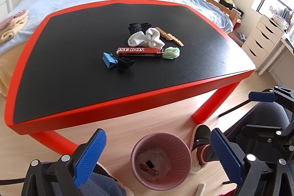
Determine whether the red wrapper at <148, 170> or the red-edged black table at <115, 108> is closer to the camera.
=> The red-edged black table sits closer.
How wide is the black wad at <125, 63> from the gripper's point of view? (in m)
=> 0.027 m wide.
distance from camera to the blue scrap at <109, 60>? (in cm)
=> Around 21.1 cm.
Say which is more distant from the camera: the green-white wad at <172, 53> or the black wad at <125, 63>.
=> The green-white wad, I'd say.
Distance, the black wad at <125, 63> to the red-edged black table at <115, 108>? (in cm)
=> Approximately 7.5 cm.
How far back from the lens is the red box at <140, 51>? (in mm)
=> Approximately 237 mm.
